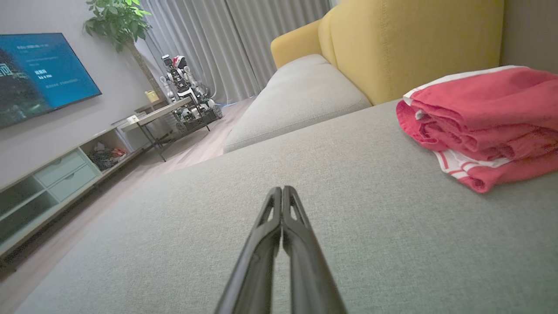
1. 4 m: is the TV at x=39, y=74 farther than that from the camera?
No
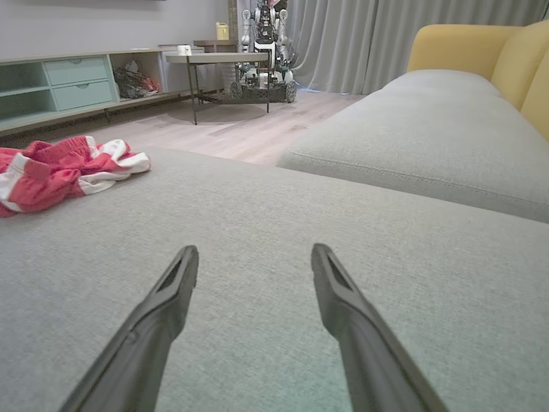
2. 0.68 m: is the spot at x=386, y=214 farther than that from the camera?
No
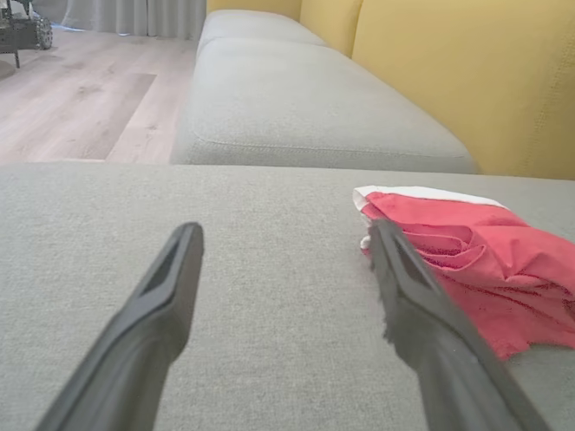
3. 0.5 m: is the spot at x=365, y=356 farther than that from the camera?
No
